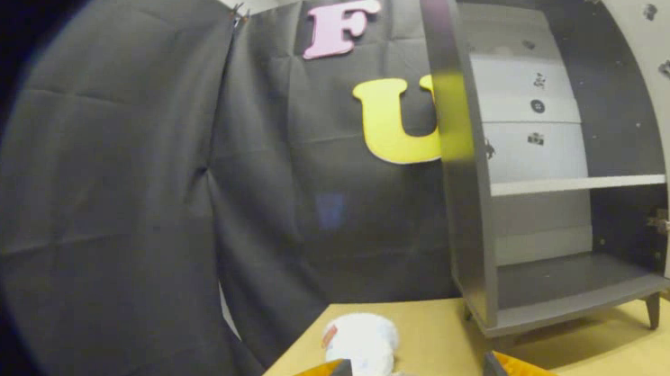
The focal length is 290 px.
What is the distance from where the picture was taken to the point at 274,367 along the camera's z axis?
485mm

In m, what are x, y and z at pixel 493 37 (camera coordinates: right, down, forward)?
(0.394, -0.500, 0.612)

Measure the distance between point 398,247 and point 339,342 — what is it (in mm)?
443

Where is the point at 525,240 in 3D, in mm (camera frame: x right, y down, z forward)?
(432, 134, 544)

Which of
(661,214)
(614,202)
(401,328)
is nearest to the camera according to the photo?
(661,214)

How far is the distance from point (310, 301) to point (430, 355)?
1.634ft

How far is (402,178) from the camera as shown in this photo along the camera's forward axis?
0.820m

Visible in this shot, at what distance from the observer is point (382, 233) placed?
2.721 feet

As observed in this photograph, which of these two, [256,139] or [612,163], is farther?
[256,139]

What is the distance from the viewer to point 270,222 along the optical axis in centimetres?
91.5

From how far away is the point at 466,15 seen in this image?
0.635 metres

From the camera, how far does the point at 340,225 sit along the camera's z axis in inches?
33.90

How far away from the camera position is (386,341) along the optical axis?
450 mm

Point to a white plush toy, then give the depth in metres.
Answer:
[357, 338], 0.428 metres

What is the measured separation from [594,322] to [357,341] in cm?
50.9

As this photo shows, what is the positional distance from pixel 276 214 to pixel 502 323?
2.438ft

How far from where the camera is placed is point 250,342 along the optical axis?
0.924 metres

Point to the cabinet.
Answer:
[465,157]

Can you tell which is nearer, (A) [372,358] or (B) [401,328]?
(A) [372,358]
